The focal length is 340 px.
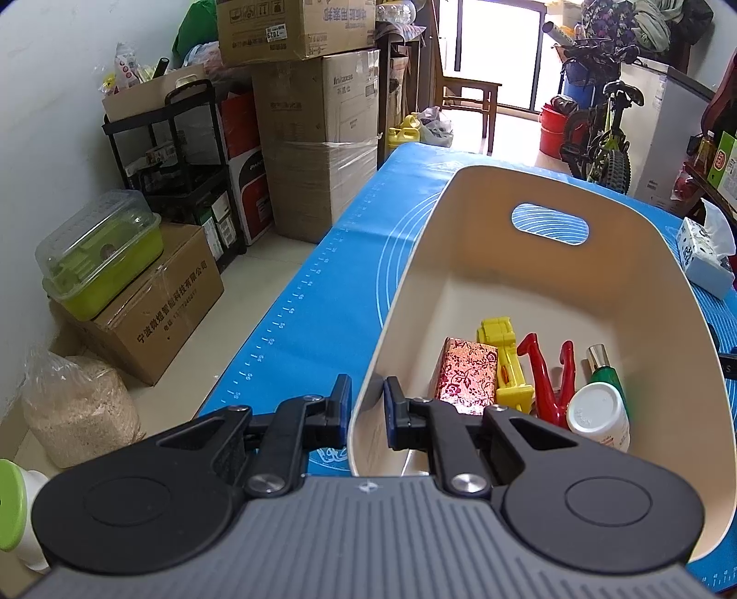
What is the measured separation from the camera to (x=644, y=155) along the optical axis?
41.25 inches

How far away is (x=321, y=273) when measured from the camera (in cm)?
35.0

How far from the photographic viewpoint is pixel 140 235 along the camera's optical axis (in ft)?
2.116

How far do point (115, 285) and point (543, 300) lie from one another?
2.642ft

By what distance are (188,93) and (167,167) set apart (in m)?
0.247

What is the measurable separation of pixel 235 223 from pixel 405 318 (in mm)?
1010

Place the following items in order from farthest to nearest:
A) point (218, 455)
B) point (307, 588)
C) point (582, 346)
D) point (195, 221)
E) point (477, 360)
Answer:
point (195, 221) → point (582, 346) → point (477, 360) → point (218, 455) → point (307, 588)

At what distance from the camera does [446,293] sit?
31.6 cm

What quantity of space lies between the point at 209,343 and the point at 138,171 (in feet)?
1.879

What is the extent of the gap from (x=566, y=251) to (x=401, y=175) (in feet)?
0.986

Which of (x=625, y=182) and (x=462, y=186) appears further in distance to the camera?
(x=625, y=182)

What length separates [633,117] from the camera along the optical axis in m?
1.098

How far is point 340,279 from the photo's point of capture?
34.3cm

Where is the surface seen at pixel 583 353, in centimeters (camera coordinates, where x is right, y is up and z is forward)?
(19.6, -4.7, 27.3)

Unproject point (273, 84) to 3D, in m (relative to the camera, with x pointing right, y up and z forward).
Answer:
(-0.267, 0.596, 0.780)

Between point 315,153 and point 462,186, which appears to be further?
point 315,153

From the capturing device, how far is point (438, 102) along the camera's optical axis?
172.0 cm

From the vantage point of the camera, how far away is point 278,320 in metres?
0.304

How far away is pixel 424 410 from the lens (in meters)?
0.097

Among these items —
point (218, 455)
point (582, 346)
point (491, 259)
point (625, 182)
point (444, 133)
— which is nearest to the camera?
point (218, 455)

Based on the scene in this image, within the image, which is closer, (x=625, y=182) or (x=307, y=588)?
(x=307, y=588)

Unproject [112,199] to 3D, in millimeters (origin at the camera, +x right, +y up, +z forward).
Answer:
(-638, 253, 645)

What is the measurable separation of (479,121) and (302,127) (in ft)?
5.770
